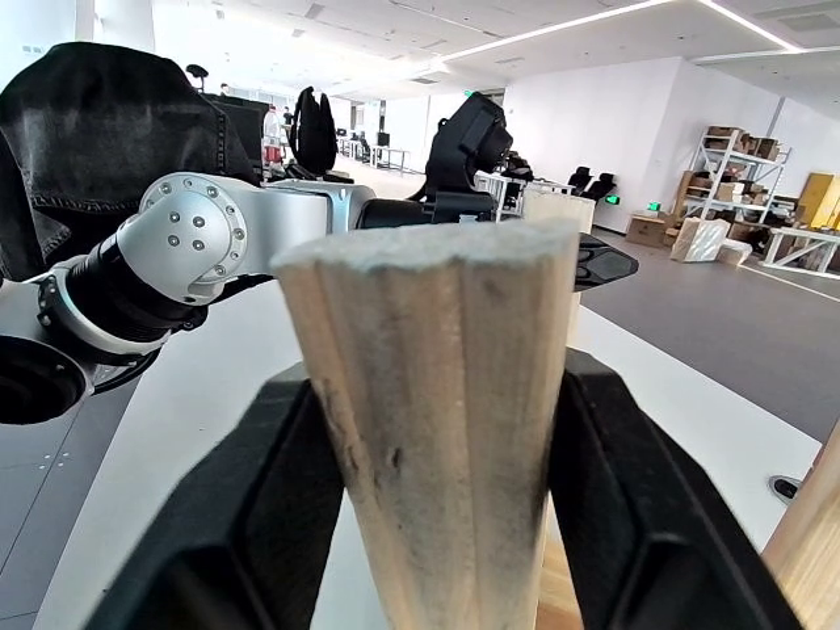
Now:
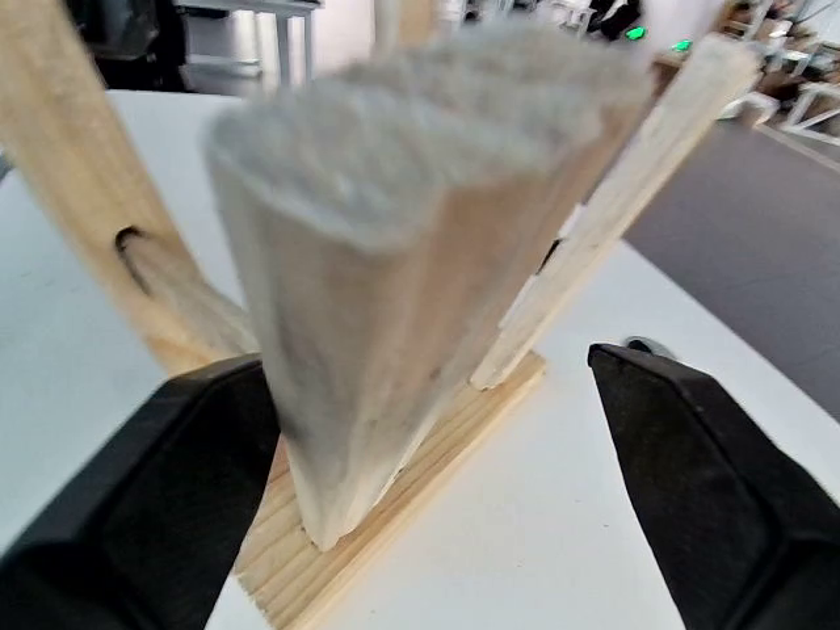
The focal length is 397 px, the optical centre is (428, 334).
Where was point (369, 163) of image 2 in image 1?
moved
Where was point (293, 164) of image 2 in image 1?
moved
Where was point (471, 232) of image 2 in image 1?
moved
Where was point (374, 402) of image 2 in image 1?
moved
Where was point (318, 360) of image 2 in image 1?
moved
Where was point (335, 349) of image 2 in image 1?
moved
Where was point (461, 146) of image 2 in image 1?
moved
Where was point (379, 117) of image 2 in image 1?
moved
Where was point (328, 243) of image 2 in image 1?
moved
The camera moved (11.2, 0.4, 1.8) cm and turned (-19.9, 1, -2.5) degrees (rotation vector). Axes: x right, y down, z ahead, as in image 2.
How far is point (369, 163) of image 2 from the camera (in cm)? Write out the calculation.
Match in image 1: it moved, so can't triangulate
Depth by eye: about 4.3 cm
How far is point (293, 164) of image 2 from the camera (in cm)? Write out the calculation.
Match in image 1: it moved, so can't triangulate
Depth by eye: about 4.1 cm
